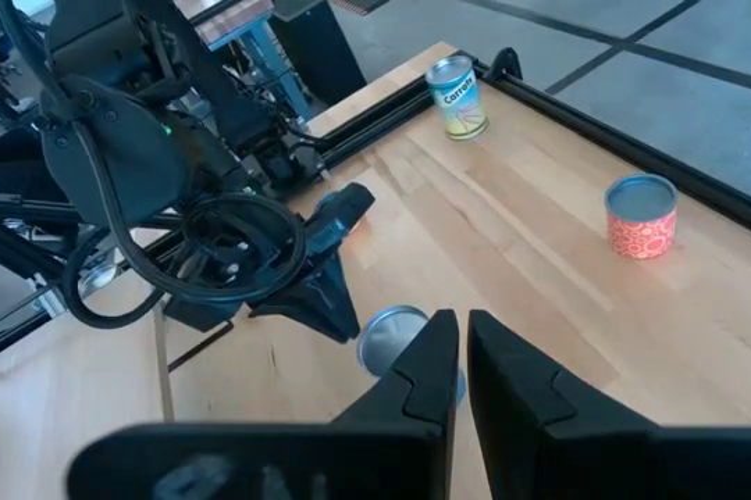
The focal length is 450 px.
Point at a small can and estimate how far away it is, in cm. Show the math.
Pixel: (452, 84)
Endpoints: (445, 58), (471, 136)
Apparent span = sqrt((471 - 445)^2 + (136 - 58)^2) = 82 px
Actual span ≈ 11.6 cm
Distance from the camera = focal length * actual span / apparent span = 450 * 11.6 / 82 = 63.7 cm
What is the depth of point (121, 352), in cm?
39.8
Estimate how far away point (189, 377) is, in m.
0.558
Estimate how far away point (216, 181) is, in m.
0.305
